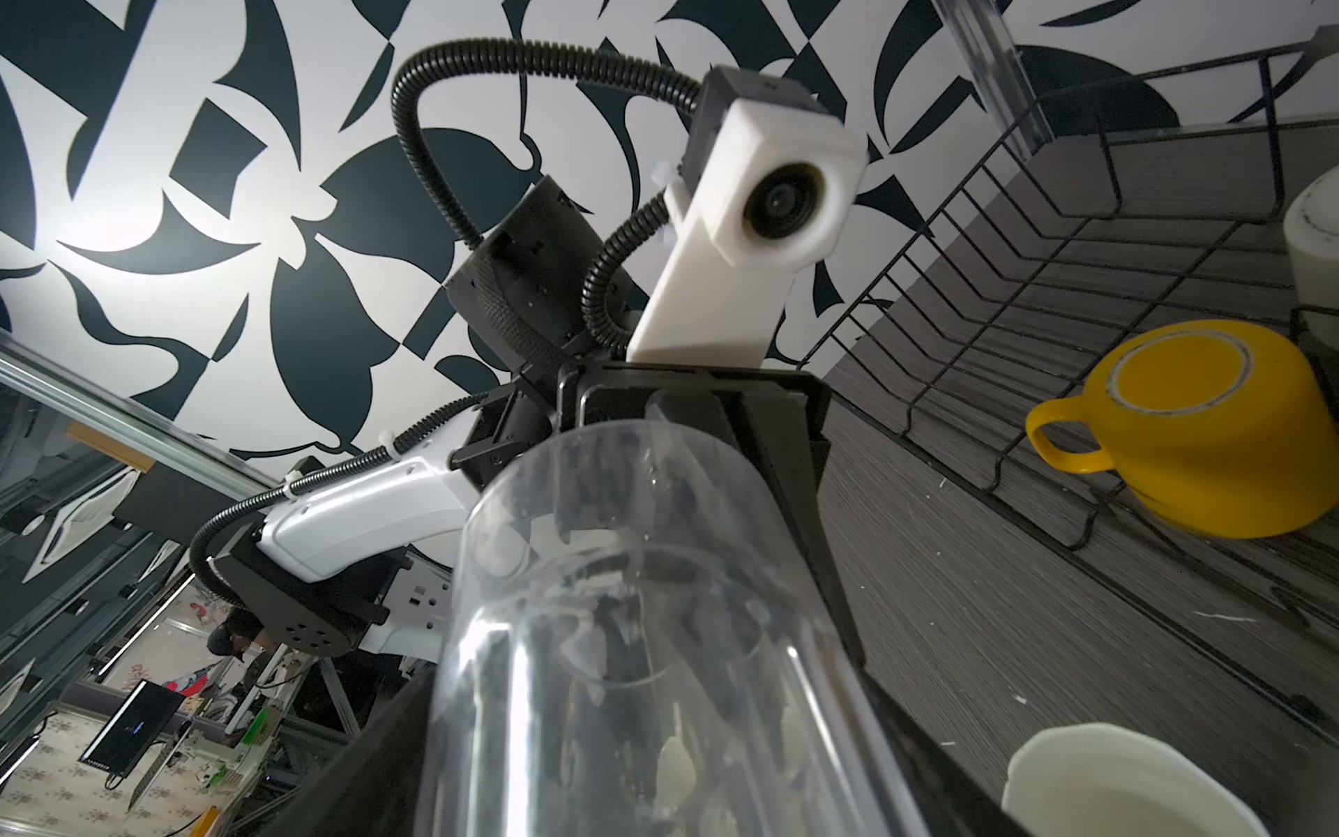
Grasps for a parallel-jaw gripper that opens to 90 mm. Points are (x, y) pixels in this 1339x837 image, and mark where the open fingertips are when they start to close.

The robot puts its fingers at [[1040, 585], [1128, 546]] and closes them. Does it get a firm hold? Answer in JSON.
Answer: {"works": true}

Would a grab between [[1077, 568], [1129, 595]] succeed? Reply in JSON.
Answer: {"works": false, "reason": "finger_hits_object"}

